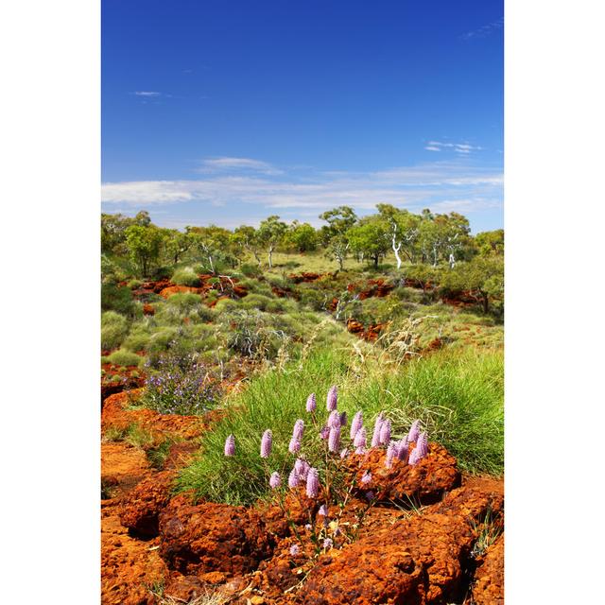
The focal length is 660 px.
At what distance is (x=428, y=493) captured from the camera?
3.30 metres

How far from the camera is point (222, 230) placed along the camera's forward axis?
1803cm

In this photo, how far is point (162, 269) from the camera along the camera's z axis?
1344cm

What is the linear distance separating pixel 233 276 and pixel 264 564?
33.5ft

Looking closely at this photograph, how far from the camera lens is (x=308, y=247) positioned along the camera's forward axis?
15656 millimetres

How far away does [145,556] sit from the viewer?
3.17 m

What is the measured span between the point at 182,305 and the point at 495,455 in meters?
7.68

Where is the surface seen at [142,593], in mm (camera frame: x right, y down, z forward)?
(-685, 1243, 2809)

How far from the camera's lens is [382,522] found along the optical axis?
310cm

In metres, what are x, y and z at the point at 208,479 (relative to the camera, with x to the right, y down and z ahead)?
(-0.51, 0.96, 3.55)

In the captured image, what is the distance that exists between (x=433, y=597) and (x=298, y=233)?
13517 millimetres

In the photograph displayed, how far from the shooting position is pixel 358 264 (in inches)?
567

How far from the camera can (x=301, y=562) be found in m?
2.79

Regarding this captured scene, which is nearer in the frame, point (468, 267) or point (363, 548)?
point (363, 548)

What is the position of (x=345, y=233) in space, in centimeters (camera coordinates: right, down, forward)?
(93, -151, 1423)

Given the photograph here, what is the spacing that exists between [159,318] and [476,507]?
27.3 ft

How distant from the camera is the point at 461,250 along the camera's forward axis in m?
15.4

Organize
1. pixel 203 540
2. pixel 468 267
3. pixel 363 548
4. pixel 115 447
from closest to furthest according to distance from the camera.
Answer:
pixel 363 548
pixel 203 540
pixel 115 447
pixel 468 267

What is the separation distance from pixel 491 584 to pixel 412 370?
1993 millimetres

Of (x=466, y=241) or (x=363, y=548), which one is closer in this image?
(x=363, y=548)

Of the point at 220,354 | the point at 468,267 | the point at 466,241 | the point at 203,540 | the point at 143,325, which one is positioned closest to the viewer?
the point at 203,540

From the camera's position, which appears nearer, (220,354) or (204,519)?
(204,519)

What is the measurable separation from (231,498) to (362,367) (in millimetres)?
1505
